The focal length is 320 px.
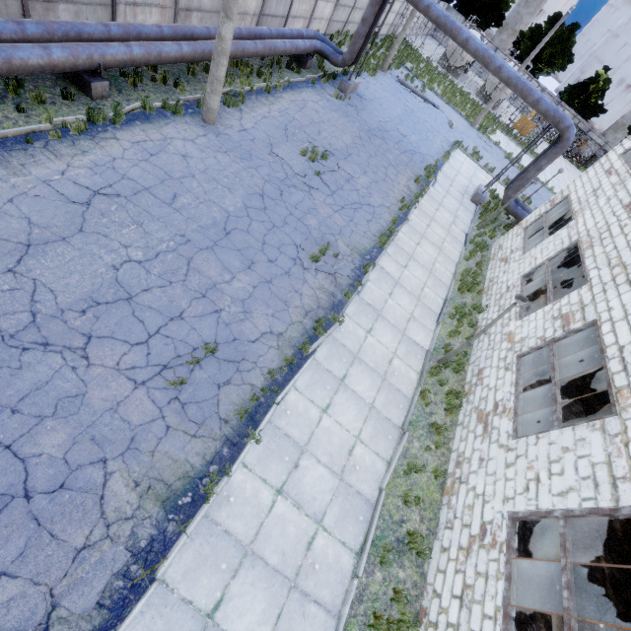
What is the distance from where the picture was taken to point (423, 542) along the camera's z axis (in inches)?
272

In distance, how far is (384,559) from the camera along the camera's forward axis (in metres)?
6.28

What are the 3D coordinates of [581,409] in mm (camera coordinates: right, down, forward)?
(9896, 3507, 11750)

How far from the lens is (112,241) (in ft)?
24.1

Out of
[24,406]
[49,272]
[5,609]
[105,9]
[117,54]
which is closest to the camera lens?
[5,609]

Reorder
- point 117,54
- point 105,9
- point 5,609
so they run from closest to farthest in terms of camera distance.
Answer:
point 5,609, point 117,54, point 105,9

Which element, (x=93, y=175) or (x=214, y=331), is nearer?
(x=214, y=331)

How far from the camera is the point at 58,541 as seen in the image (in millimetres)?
4543

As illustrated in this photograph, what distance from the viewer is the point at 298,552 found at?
19.0 ft

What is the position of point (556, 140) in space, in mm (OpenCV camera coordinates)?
(12607, -9152, 16500)

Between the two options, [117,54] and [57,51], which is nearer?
[57,51]

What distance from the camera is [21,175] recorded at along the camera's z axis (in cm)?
717

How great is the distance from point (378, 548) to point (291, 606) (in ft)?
6.65

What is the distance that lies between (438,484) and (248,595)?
195 inches

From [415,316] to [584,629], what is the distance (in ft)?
27.5

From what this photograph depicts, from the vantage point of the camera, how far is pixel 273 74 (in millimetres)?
15875

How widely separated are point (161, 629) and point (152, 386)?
364 centimetres

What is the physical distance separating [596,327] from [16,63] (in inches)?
586

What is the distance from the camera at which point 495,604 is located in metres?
5.16

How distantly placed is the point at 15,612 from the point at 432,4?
76.8 ft

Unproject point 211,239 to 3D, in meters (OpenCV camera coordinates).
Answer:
(-2.86, -2.10, 8.66)

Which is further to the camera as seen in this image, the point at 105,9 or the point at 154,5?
the point at 154,5

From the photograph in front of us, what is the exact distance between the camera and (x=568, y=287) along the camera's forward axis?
16.4 metres
